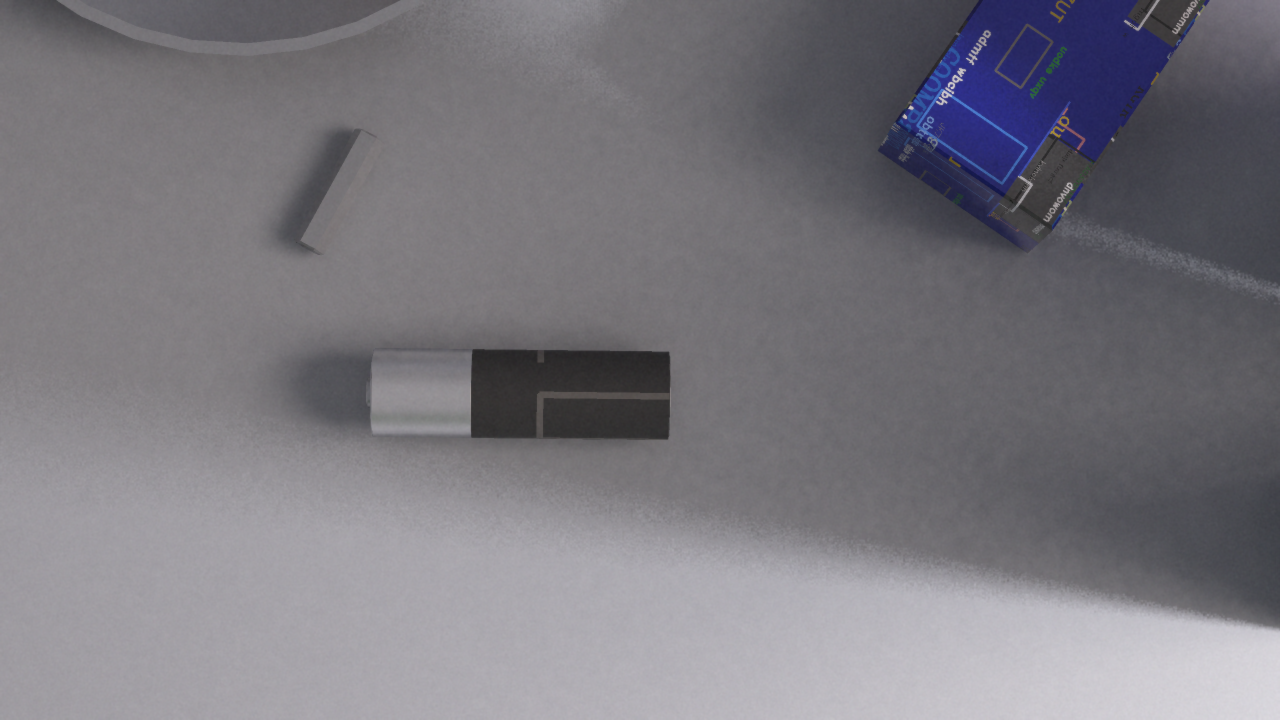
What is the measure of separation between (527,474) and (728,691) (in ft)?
0.23

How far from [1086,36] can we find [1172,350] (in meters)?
0.08

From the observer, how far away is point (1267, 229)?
76.3 centimetres

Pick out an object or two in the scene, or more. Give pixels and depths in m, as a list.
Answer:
- battery [519,394]: 0.733 m

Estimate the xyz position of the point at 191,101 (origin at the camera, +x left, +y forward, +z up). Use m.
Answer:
(0.108, 0.760, 0.062)

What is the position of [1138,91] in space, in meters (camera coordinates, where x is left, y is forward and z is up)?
(-0.114, 0.725, 0.062)

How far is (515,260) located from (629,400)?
0.05 meters

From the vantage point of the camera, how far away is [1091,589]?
2.471 ft

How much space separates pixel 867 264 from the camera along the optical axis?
0.76 meters

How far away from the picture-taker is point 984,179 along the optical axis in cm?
72.2

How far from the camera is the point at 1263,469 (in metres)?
0.76

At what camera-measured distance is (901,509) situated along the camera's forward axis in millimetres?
754

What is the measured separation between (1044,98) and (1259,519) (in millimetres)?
117

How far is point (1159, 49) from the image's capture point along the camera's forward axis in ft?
2.38

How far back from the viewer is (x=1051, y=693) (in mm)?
750
